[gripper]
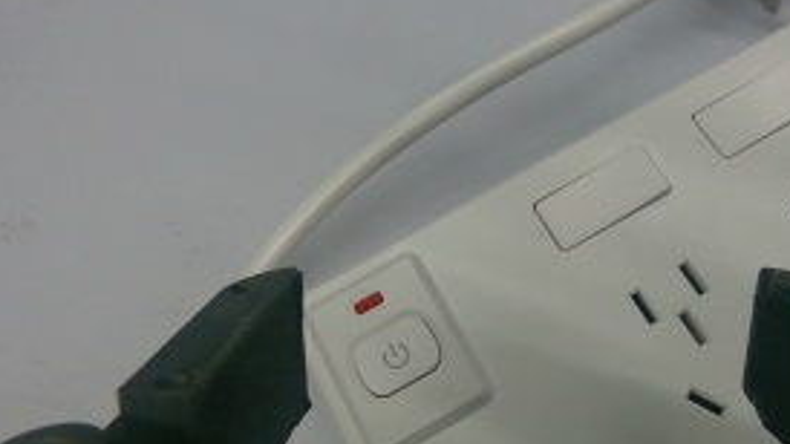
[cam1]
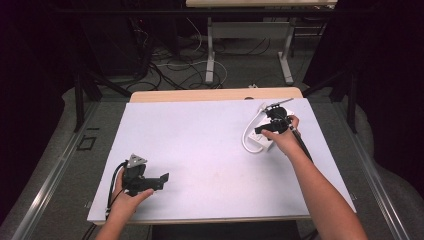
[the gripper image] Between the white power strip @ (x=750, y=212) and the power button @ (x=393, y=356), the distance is 8.5 cm.
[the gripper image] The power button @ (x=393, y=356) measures 1.7 cm across.
